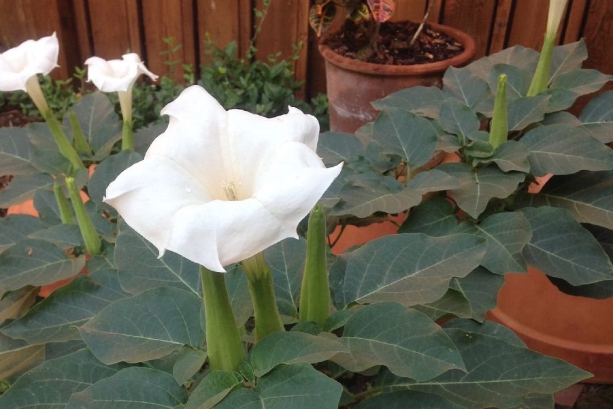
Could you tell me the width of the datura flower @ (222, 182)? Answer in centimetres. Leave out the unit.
14.1
